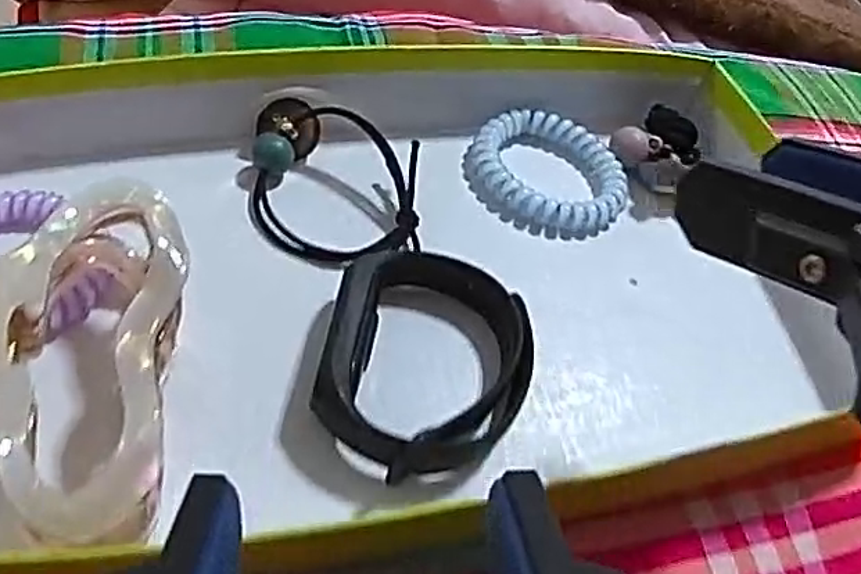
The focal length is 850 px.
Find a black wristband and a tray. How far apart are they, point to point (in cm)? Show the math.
Black wristband: pixel (444, 447), depth ≈ 19.7 cm
Tray: pixel (675, 372), depth ≈ 24.0 cm
Difference in the image plane ≈ 7.5 cm
Depth difference = 24.0 − 19.7 = 4.3 cm
Total distance = √(difference in the image plane² + depth difference²) = √(7.5² + 4.3²) = 8.6 cm
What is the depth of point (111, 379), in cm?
21.4
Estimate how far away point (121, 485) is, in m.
0.163
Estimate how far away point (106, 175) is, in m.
0.260
